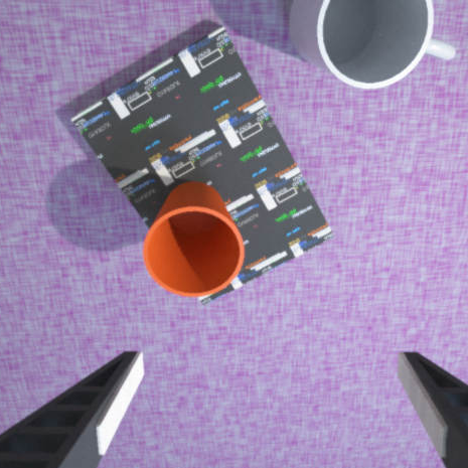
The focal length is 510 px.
[request] Is the cup at (193, 243) inside 60 cm of the manipulator's finger tips? True or false?
[reply] true
[request] Which direction, up or down in its own view, must the hand go to point right at the book at (209, 145)? Tell me briefly.
[reply] Needs to go up.
[request] Straight-line distance, gripper fingertips to the mug at (365, 38)? Tell me briefly.
[reply] Looks like 31.8 cm.
[request] In this image, how far are the gripper's fingertips from the point at (149, 423)? Tell me briefly.
[reply] 43.0 cm.
[request] What's the forward offset of the book at (209, 145) from the fingertips along the tool axis? Tell me briefly.
[reply] 25.9 cm forward.
[request] how much do we shift the wrist sideways to center the fingers on the book at (209, 145)
Tell me briefly.
[reply] It comes to 4.7 cm left.
